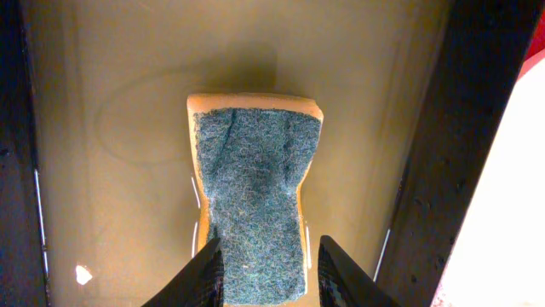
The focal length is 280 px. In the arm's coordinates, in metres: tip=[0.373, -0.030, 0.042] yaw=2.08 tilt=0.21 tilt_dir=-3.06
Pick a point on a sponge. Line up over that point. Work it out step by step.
Sponge: at (254, 130)
Where the gripper would land: (266, 221)
Gap right in the picture: about -0.005 m
Gap up in the picture: about 0.040 m
Picture right, in the arm's axes = (cos(yaw), sin(yaw)) = (cos(2.08), sin(2.08)) = (-0.487, 0.873)
Picture up, in the arm's axes = (-sin(yaw), cos(yaw)) = (-0.873, -0.487)
Move = gap right * picture right + gap up * picture up = -0.005 * (-0.487, 0.873) + 0.040 * (-0.873, -0.487) = (-0.032, -0.024) m
Goal = tip + move = (0.373, -0.030) + (-0.032, -0.024) = (0.341, -0.054) m
Length of the move = sqrt((-0.032)^2 + (-0.024)^2) = 0.040 m
Lined up before moving (within 0.02 m)? 0.040 >= 0.02, so no
